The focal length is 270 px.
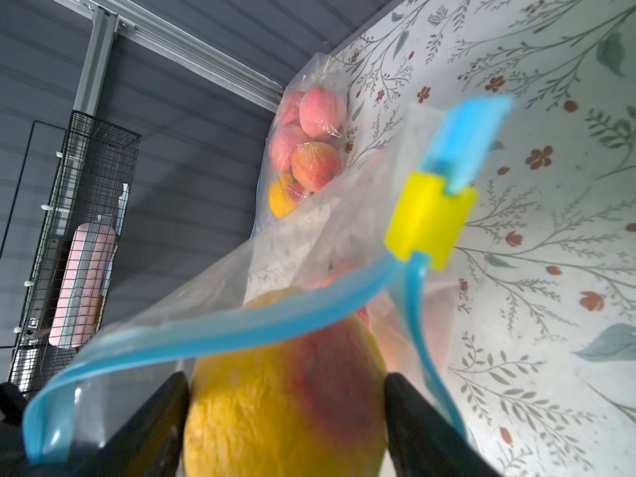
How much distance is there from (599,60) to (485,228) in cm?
12.6

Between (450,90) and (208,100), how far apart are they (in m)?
0.516

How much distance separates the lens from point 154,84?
523 mm

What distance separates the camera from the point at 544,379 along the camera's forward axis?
0.199 m

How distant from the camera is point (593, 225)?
0.195 m

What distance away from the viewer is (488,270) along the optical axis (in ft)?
0.774

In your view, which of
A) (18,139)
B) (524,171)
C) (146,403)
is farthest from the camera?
(18,139)

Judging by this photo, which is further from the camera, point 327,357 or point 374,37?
point 374,37

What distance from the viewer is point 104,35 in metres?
0.454

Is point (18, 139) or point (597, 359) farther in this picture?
point (18, 139)

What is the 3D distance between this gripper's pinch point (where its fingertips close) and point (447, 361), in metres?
0.201

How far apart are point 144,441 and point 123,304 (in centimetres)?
57.6

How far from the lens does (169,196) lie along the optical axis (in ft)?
1.811

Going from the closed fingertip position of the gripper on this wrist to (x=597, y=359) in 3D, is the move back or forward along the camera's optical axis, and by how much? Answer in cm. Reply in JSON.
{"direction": "forward", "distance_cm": 8.8}

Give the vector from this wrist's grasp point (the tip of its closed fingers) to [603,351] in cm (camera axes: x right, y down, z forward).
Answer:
(18.0, 1.4, 8.7)

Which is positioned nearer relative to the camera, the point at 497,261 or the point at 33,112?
the point at 497,261

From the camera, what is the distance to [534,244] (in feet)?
0.710

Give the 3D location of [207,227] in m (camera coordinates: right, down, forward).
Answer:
(-0.262, -0.025, 0.605)

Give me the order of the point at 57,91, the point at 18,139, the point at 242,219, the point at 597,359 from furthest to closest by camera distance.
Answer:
the point at 242,219
the point at 57,91
the point at 18,139
the point at 597,359

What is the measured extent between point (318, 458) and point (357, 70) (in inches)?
18.15

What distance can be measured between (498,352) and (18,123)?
0.722m

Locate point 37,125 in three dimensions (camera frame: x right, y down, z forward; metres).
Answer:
(-0.490, -0.184, 0.412)

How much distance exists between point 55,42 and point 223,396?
67.2cm

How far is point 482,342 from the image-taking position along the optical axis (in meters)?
0.231

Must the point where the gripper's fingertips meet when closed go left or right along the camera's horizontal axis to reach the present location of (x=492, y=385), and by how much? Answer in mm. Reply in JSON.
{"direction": "right", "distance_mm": 141}

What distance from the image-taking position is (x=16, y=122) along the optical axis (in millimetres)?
398

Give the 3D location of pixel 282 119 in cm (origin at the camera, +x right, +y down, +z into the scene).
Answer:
(-6.3, -18.7, 44.4)
